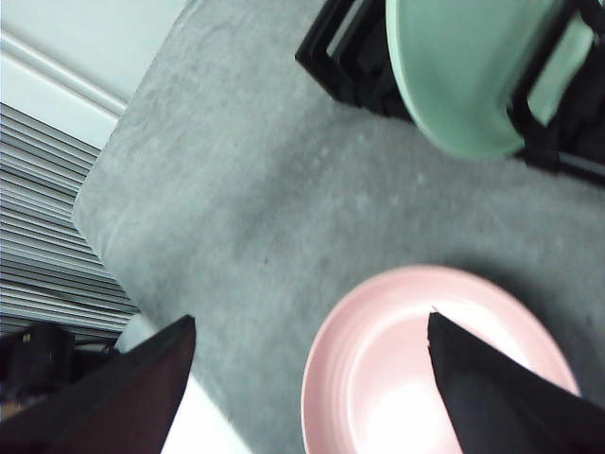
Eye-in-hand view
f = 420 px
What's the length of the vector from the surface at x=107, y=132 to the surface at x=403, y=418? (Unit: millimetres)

About 1414mm apart.

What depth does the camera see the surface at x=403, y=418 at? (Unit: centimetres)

The surface at x=403, y=418 sits about 33.0cm away.

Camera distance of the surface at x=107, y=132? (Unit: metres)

1.436m or so.

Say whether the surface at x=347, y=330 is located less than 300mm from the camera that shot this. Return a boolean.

false

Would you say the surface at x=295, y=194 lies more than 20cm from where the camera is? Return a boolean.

true

